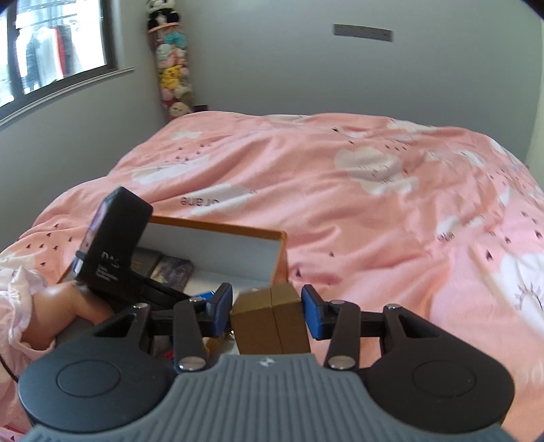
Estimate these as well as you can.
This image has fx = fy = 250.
Input: The point at (302,36) is how far from the camera in cm? Number only.
Output: 147
Input: What's the depth of the point at (319,290) in this frame in cm? Number only.
Output: 36
Input: Quick one: depth of the point at (340,287) in cm? Number only.
Output: 31
Input: Between the point at (171,140) and the point at (388,168), which is at greater depth?
Output: point at (171,140)
Input: Find the depth of the point at (345,226). Answer in cm. Number only.
Output: 44
